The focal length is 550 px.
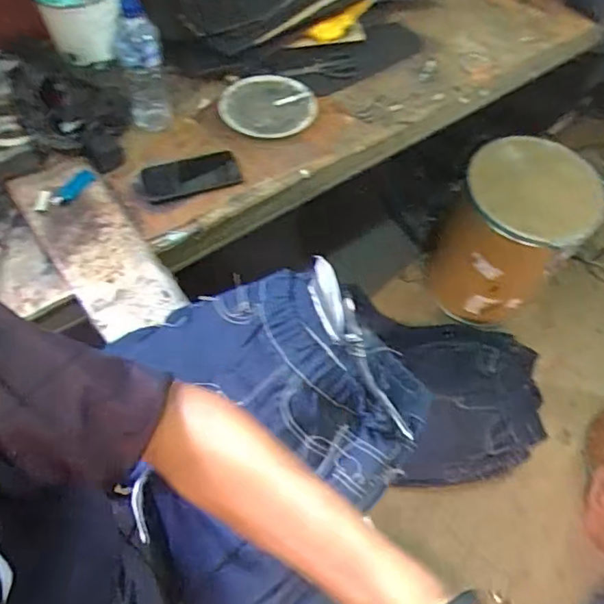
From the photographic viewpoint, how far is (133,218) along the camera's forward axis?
34.36 inches

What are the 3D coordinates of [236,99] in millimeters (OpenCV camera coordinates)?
(-121, -375, 1013)

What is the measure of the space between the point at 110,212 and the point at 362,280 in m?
1.183

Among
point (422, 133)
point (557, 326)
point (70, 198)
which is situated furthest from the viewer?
point (557, 326)

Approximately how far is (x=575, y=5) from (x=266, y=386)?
4.052 feet

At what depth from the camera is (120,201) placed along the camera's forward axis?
2.856 feet

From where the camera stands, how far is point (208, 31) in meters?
1.012

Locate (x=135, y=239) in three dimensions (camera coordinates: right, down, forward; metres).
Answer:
(-0.253, -0.096, 0.833)

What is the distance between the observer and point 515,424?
1.432 meters

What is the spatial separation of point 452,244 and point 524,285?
0.796ft

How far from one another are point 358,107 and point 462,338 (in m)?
0.846

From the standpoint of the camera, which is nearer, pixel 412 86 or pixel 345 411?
pixel 345 411

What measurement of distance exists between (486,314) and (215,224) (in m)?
1.070

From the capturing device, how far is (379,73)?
1.088 meters

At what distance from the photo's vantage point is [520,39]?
46.20 inches

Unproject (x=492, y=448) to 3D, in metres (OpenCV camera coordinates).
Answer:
(0.491, 0.378, 1.412)

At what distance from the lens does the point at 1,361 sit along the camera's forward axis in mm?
300

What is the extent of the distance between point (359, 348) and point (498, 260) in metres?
1.004

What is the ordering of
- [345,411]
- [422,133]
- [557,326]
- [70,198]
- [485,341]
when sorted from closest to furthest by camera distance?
[345,411], [70,198], [422,133], [485,341], [557,326]

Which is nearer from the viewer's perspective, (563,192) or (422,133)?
(422,133)

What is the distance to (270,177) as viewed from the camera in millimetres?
921

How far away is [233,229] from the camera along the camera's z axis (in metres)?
0.938
